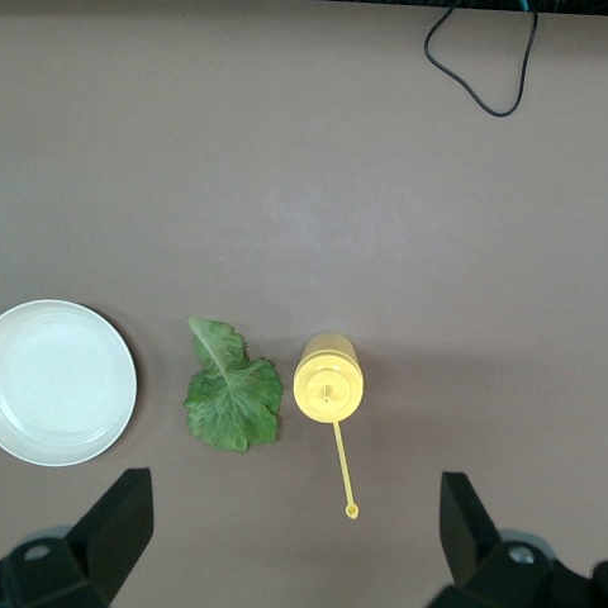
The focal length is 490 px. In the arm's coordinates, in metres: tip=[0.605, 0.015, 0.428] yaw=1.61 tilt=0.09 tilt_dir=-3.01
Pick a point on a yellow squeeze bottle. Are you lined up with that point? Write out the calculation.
Yellow squeeze bottle: at (328, 380)
Going straight down, the gripper lands at: (321, 368)
Gap right in the picture ≈ 0.006 m
Gap up in the picture ≈ -0.010 m
Picture right, in the arm's axes = (cos(yaw), sin(yaw)) = (cos(1.61), sin(1.61)) = (-0.039, 0.999)
Picture up, in the arm's axes = (-sin(yaw), cos(yaw)) = (-0.999, -0.039)
Move = gap right * picture right + gap up * picture up = 0.006 * (-0.039, 0.999) + (-0.010) * (-0.999, -0.039) = (0.010, 0.006) m
New position = tip + move = (0.605, 0.015) + (0.010, 0.006) = (0.615, 0.021) m
Distance to move = sqrt(0.010^2 + 0.006^2) = 0.012 m
Lined up (within 0.02 m)? 0.012 < 0.02, so yes
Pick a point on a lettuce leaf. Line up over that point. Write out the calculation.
Lettuce leaf: at (233, 399)
Going straight down, the gripper lands at: (321, 368)
Gap right in the picture ≈ -0.108 m
Gap up in the picture ≈ -0.060 m
Picture right, in the arm's axes = (cos(yaw), sin(yaw)) = (cos(1.61), sin(1.61)) = (-0.039, 0.999)
Picture up, in the arm's axes = (-sin(yaw), cos(yaw)) = (-0.999, -0.039)
Move = gap right * picture right + gap up * picture up = -0.108 * (-0.039, 0.999) + (-0.060) * (-0.999, -0.039) = (0.064, -0.106) m
New position = tip + move = (0.605, 0.015) + (0.064, -0.106) = (0.669, -0.091) m
Distance to move = sqrt(0.064^2 + (-0.106)^2) = 0.124 m
Lined up already (within 0.02 m)? 0.124 >= 0.02, so no
